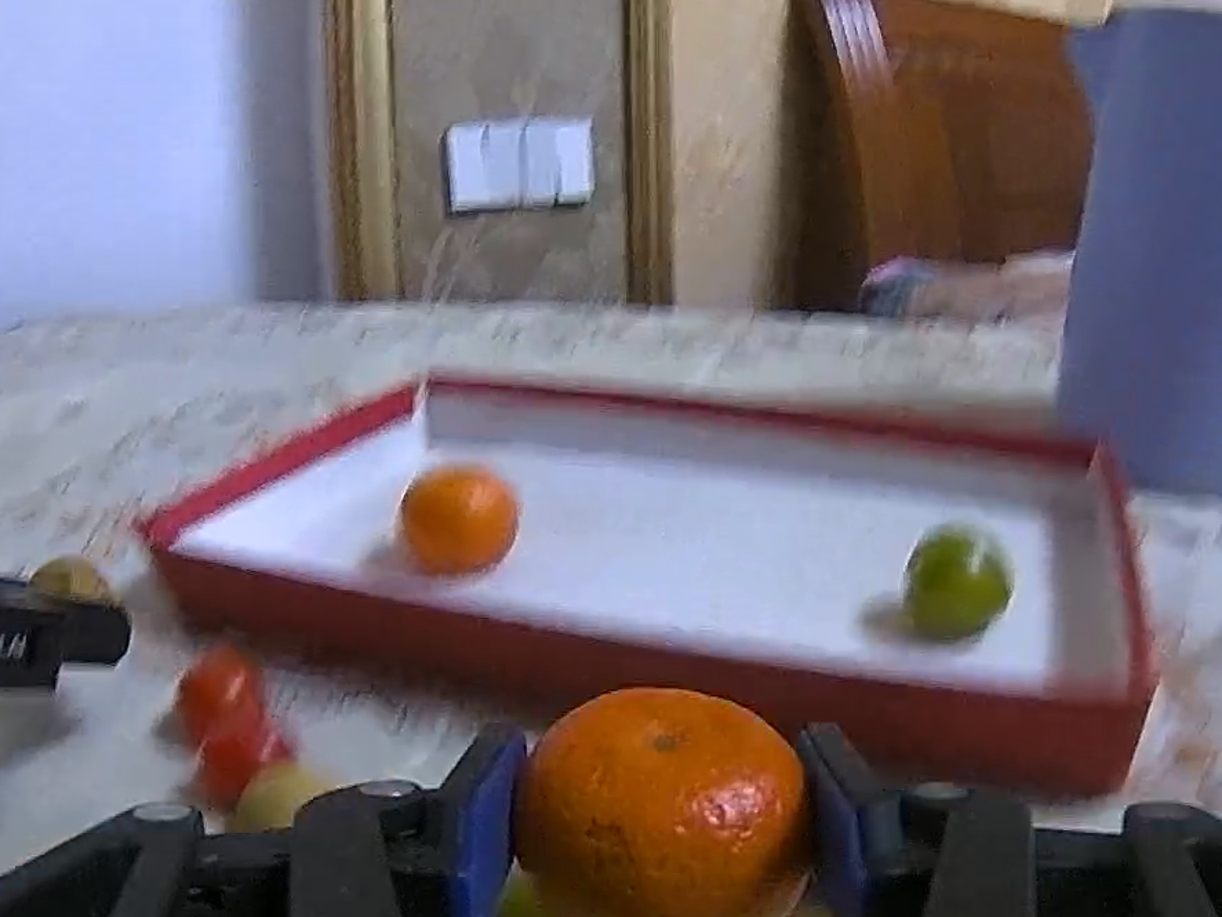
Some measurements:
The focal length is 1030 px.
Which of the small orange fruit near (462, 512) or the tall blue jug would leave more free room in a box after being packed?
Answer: The small orange fruit
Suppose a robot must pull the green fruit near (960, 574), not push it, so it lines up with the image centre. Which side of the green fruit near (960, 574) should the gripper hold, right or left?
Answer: Left
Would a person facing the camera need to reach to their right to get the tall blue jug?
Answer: No
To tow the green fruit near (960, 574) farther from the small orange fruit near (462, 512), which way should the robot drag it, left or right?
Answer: Right
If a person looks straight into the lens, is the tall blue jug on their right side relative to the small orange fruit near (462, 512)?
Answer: No
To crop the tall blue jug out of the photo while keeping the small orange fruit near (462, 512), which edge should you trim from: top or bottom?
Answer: Top
